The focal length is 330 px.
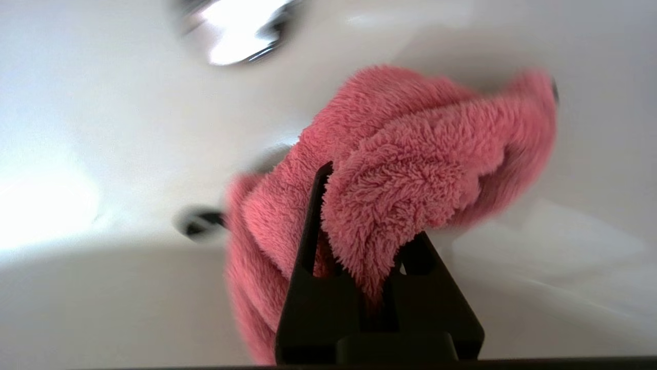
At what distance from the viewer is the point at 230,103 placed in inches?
8.49

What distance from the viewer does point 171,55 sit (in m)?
0.21

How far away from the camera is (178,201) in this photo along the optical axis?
0.789ft

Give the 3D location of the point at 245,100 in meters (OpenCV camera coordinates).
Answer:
(-0.055, -0.055, 0.212)

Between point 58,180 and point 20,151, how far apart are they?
0.104ft

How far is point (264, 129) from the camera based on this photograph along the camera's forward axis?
215 millimetres

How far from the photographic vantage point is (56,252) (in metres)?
0.25

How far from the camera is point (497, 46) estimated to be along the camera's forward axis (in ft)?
0.52

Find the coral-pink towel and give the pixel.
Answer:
(410,153)

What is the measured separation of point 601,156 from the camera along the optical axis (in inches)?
6.03

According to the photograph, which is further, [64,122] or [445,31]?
[64,122]

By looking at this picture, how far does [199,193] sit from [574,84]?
22.9 centimetres

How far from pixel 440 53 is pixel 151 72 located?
0.596 ft

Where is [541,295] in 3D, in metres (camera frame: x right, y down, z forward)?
(0.115, 0.060, 0.179)

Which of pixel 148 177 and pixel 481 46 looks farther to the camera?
pixel 148 177

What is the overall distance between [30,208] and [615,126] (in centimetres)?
37.6

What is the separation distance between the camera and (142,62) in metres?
0.21
